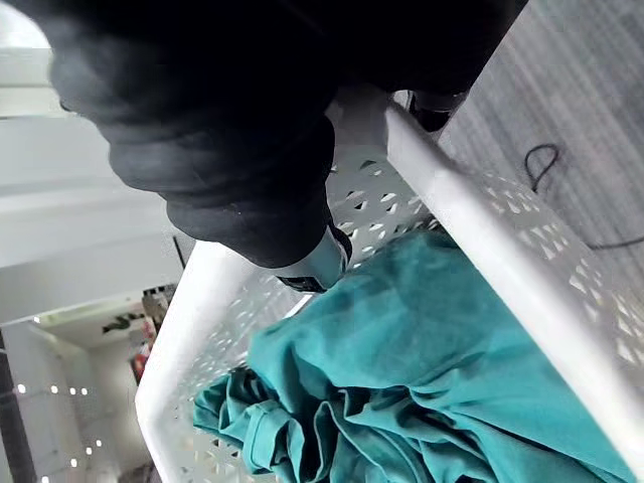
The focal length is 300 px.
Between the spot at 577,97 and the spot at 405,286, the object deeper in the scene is the spot at 577,97.
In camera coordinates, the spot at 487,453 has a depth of 12.4 cm.
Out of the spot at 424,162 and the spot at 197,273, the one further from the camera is the spot at 197,273.
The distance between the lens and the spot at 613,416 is 6.8 cm.
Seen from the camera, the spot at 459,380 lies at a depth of 13.0 cm.
